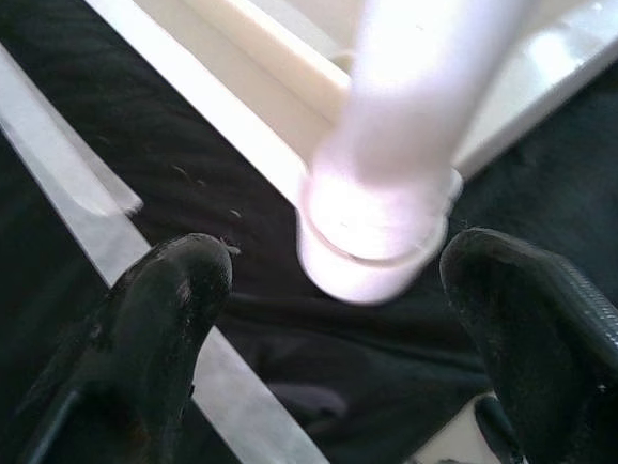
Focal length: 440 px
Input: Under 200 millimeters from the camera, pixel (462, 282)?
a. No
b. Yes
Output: b
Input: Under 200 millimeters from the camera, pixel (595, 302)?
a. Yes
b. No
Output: a
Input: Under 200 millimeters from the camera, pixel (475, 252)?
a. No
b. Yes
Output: b
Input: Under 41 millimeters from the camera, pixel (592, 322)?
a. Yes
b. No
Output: b
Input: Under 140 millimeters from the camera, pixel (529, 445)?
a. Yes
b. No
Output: a
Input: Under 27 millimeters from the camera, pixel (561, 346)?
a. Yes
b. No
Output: b
